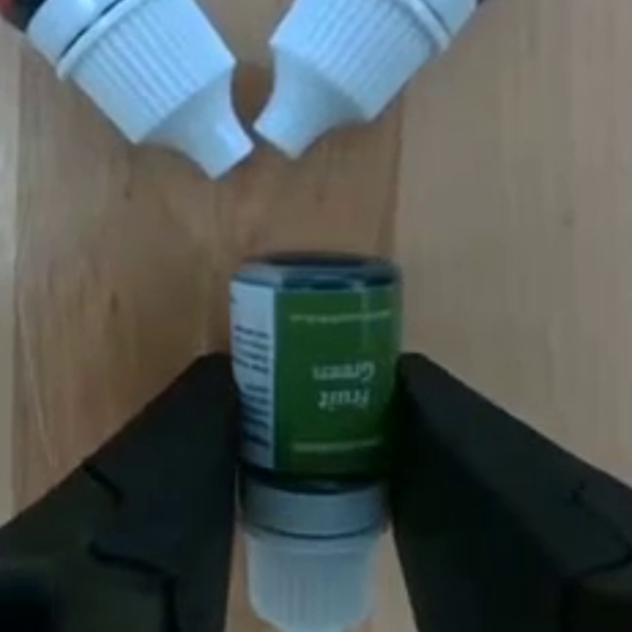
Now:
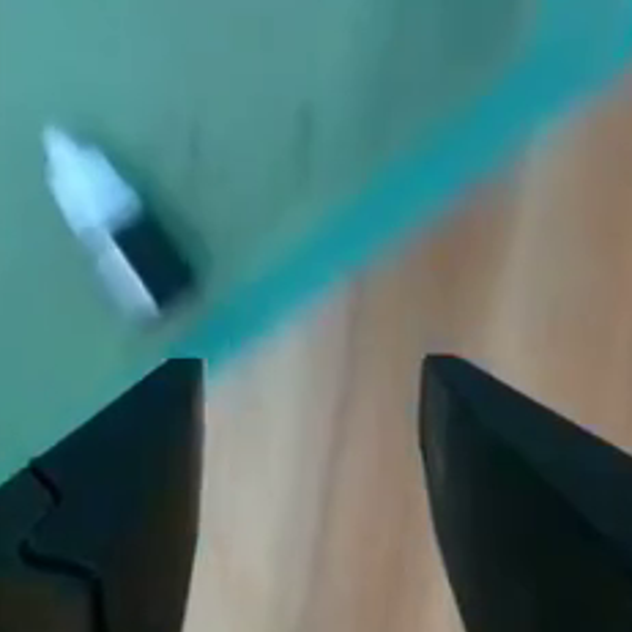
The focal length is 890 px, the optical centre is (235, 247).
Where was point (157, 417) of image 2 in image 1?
on the gripper
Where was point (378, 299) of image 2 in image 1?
out of view
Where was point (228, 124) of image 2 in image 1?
out of view
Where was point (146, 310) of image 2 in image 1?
out of view
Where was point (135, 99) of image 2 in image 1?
out of view
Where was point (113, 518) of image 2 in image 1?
on the gripper
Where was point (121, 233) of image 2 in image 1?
out of view
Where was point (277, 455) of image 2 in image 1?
out of view
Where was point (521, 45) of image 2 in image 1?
out of view
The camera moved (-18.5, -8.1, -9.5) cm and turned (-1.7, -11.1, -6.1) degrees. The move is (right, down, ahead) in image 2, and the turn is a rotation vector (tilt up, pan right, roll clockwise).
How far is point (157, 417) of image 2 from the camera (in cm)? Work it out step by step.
Match in image 1: it moves with the camera, so can't triangulate
Estimated depth ~ 8.6 cm
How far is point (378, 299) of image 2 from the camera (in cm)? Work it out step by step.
Match in image 1: out of view, so can't triangulate
Estimated depth ~ 20.9 cm
